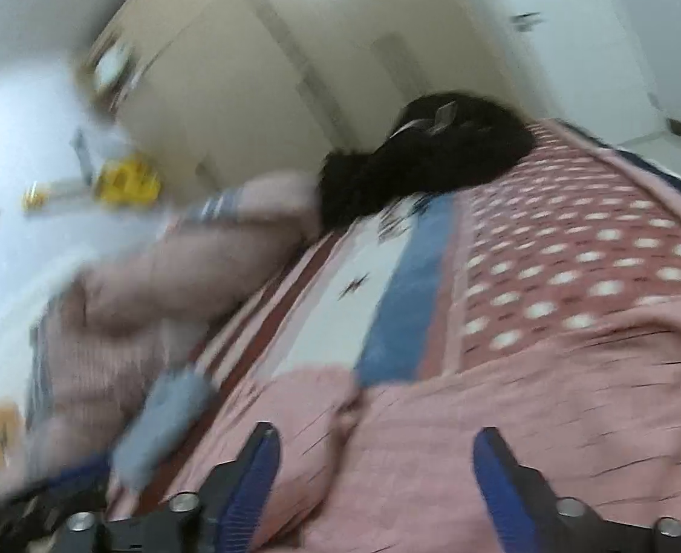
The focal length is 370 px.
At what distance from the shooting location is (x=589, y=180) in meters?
0.426

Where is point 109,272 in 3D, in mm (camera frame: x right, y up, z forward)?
(-560, 32, 780)

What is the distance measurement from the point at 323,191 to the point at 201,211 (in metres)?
0.340

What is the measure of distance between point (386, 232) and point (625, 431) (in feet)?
2.054

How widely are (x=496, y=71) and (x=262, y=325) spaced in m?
1.606

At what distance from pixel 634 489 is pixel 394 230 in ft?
2.079

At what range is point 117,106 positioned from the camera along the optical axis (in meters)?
2.098

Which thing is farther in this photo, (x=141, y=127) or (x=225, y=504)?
(x=141, y=127)

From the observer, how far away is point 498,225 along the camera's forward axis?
1.545ft

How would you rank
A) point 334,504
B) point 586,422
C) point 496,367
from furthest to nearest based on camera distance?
point 496,367, point 334,504, point 586,422

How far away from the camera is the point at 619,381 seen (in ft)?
0.446

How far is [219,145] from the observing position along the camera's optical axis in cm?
204.8

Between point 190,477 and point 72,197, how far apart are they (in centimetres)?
211.5

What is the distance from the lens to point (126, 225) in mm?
2048

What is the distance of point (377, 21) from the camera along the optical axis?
4.951 feet

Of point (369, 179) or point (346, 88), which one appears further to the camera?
point (346, 88)

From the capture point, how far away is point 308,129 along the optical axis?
187.4 cm

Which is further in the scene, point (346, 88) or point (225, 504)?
point (346, 88)

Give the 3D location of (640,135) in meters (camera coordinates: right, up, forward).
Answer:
(1.930, 1.053, 1.754)

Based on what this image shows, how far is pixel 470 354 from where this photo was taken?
27.6cm

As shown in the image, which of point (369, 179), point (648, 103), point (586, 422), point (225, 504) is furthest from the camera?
point (648, 103)

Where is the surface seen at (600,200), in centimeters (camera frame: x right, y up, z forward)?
(30.4, 10.4, 36.2)

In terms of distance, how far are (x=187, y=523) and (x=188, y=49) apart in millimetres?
2399
